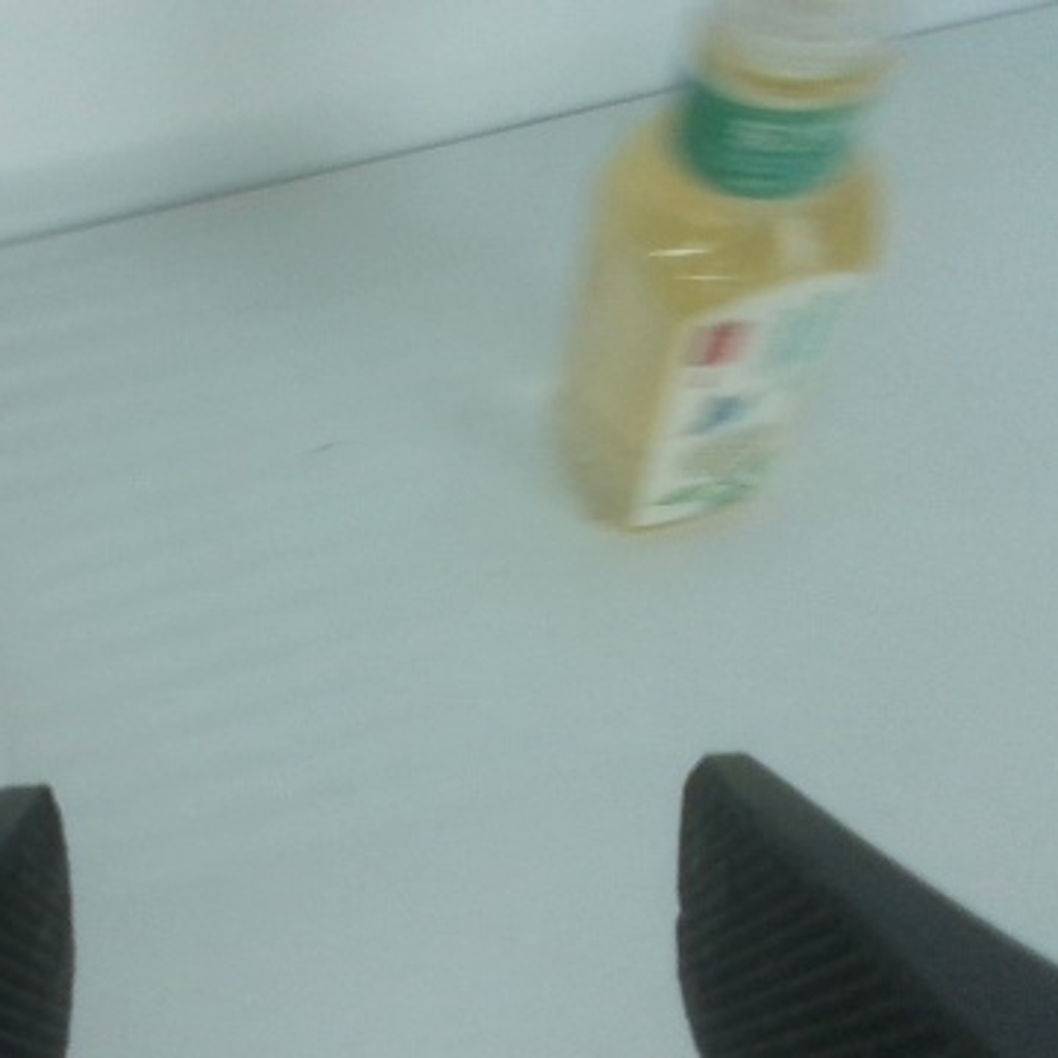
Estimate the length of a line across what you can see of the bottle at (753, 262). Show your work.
True size ≈ 6.9 cm
Edge pixels: (595, 231), (860, 284)
Apparent size = sqrt((860 - 595)^2 + (284 - 231)^2) = 270 px
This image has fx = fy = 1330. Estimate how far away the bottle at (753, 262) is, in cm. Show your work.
Distance from the camera = focal length * true size / apparent size = 1330 * 6.9 / 270 = 34.0 cm
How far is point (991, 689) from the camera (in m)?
0.40
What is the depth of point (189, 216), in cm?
52.0
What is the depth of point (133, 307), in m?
0.50
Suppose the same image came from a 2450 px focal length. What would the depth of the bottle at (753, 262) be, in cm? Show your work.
Distance from the camera = focal length * true size / apparent size = 2450 * 6.9 / 270 = 62.6 cm
